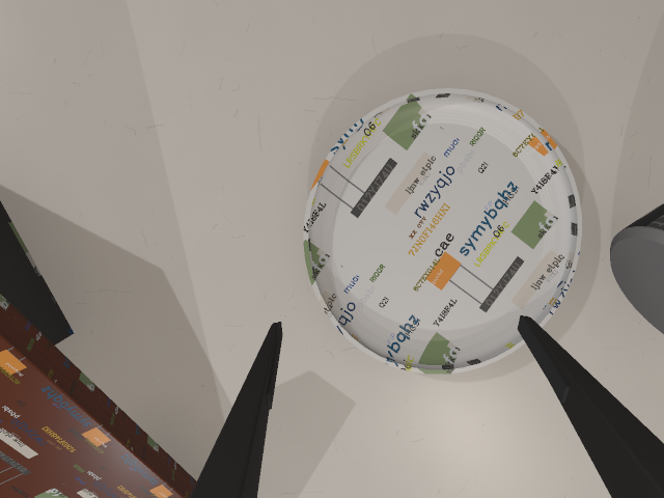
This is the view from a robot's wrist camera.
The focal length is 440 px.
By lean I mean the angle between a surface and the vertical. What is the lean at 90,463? 65°
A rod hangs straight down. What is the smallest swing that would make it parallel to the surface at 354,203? 90°
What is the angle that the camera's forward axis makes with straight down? 8°
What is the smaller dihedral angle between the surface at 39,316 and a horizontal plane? 90°
